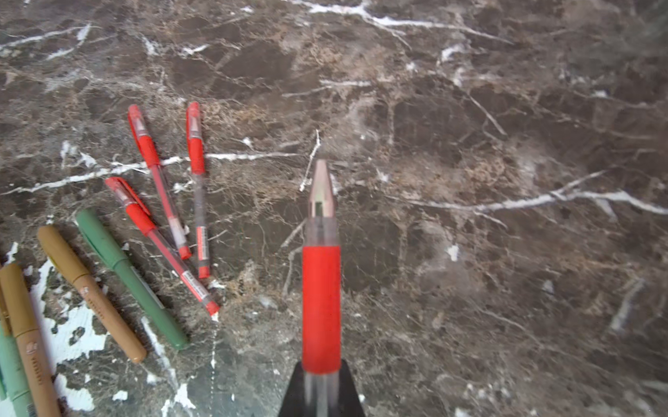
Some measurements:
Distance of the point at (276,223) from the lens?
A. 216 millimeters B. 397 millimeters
A. 216 millimeters
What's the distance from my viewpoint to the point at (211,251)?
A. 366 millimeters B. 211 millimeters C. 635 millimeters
B. 211 millimeters
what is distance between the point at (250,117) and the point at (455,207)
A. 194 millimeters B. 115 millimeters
A. 194 millimeters
